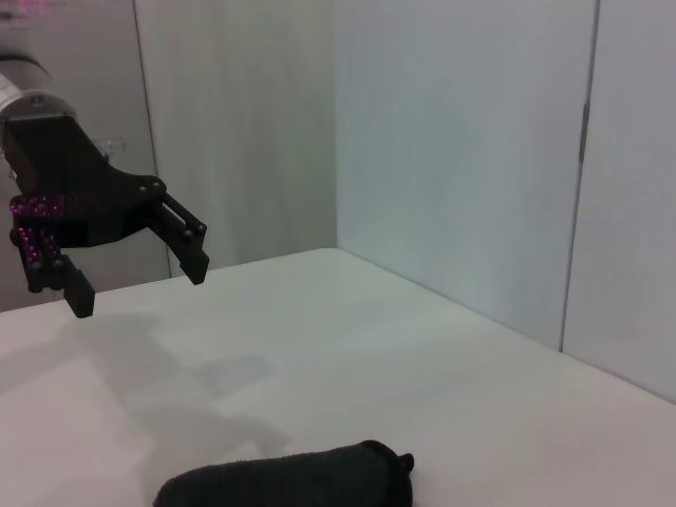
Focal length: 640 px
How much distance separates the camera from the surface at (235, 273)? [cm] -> 79.3 cm
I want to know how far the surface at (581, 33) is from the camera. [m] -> 0.517 m
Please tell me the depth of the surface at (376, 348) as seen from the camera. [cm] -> 59.9 cm
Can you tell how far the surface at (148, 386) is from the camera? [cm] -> 53.4 cm
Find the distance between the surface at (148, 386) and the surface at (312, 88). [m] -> 0.774 m
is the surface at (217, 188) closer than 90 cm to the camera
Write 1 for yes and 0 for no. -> 0
